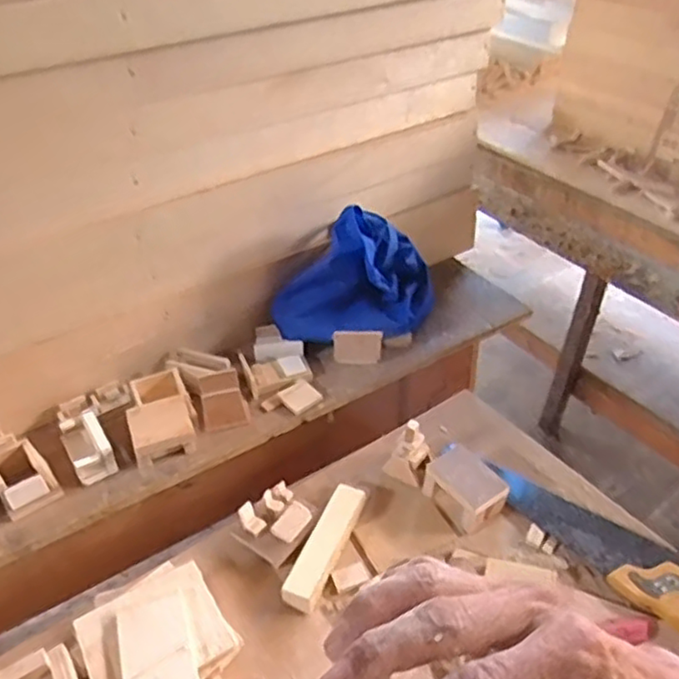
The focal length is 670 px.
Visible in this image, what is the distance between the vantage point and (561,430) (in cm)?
194.0

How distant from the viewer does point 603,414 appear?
5.985ft

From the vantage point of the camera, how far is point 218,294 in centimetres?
105.9

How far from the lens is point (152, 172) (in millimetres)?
900

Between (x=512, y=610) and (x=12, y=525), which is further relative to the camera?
(x=12, y=525)

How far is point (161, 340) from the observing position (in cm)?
103.1

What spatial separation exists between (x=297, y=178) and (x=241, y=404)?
0.361 m

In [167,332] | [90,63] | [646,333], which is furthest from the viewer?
[646,333]

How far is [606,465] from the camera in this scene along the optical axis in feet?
6.227

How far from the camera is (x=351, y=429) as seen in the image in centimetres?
118.2

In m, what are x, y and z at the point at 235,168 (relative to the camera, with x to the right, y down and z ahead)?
(-0.152, -0.251, 0.977)

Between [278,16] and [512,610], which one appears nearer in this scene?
[512,610]

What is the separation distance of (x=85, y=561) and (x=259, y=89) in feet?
2.463

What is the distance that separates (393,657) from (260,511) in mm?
619

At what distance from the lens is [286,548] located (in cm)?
82.2

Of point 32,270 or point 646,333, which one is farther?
point 646,333

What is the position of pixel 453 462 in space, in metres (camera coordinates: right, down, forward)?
(0.147, 0.159, 0.860)

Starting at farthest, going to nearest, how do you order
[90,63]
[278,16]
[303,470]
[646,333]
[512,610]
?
[646,333]
[303,470]
[278,16]
[90,63]
[512,610]

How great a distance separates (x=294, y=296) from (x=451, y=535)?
0.429 meters

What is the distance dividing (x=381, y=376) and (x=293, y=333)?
0.157 m

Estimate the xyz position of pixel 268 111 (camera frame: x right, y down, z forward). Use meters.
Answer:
(-0.102, -0.328, 0.958)

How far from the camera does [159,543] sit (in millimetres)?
1084

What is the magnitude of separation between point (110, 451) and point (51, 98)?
0.454 metres
